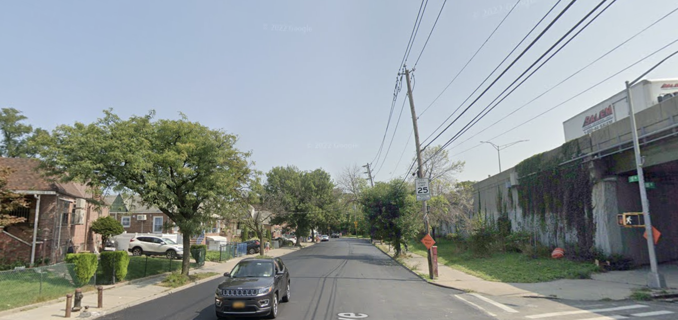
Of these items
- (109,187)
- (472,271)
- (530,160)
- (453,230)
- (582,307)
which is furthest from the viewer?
(453,230)

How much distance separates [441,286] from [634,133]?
9.27m

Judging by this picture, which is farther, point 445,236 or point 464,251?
point 445,236

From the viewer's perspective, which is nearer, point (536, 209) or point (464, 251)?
point (536, 209)

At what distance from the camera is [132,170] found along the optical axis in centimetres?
1461

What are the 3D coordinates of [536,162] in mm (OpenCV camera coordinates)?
(12217, 160, 23188)

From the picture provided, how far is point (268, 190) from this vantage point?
57312 mm

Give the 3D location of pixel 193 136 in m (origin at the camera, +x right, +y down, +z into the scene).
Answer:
(-6.57, -1.08, 16.92)

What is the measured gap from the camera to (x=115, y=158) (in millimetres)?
14500

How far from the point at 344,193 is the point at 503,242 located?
2909cm

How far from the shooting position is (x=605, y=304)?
11156mm

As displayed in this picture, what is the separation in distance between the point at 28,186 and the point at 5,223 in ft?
16.0

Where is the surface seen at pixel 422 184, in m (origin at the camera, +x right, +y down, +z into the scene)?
(4.39, 1.29, 19.61)

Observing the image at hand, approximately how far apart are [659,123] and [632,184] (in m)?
4.74

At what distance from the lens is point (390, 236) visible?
30578 mm

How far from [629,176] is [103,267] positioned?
924 inches

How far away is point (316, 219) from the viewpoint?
178ft

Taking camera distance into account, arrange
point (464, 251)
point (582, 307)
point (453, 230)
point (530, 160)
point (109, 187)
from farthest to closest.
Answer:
point (453, 230) > point (464, 251) > point (530, 160) > point (109, 187) > point (582, 307)

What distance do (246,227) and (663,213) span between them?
1577 inches

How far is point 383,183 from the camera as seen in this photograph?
106ft

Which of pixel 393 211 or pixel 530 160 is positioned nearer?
pixel 530 160

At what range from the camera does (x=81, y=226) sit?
897 inches

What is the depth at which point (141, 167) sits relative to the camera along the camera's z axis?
14688 millimetres
